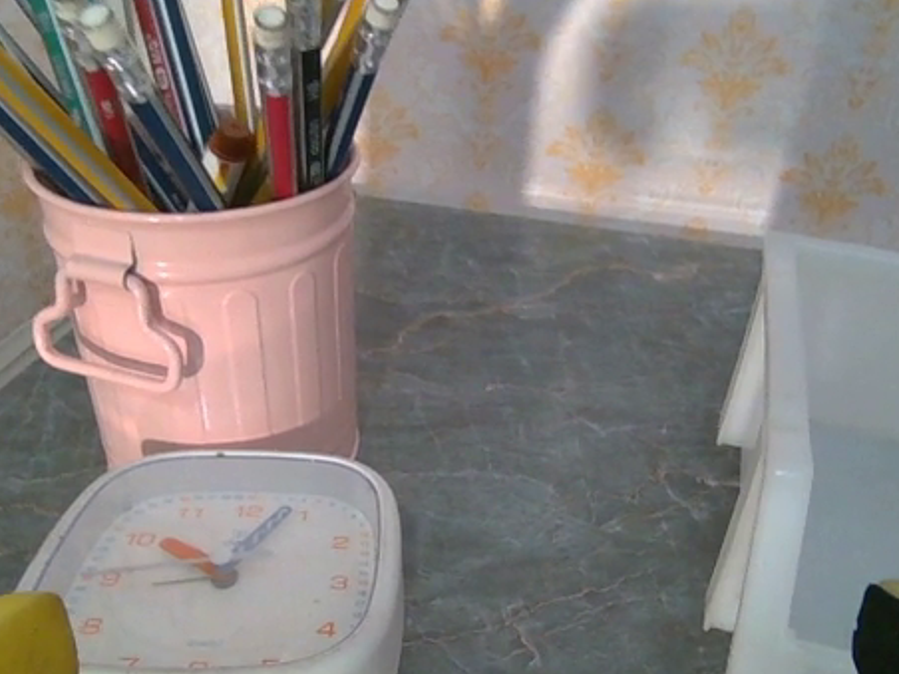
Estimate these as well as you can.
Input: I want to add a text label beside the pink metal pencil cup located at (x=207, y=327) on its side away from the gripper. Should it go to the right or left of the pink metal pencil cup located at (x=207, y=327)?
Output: left
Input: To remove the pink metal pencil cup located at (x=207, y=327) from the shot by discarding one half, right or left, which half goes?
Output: left
